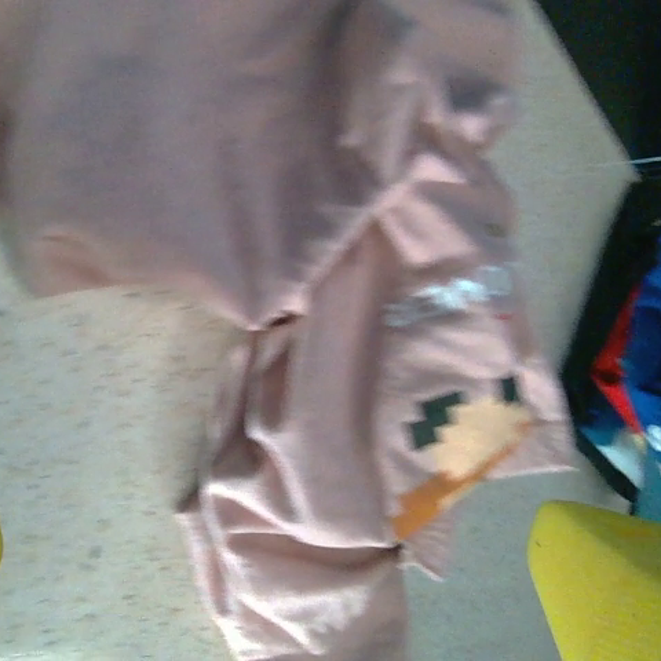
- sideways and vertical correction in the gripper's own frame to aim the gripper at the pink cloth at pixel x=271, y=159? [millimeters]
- Shift 3 millimeters to the right and 34 millimeters up.
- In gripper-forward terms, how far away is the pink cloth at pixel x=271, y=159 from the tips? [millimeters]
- That'd be 169 millimeters.
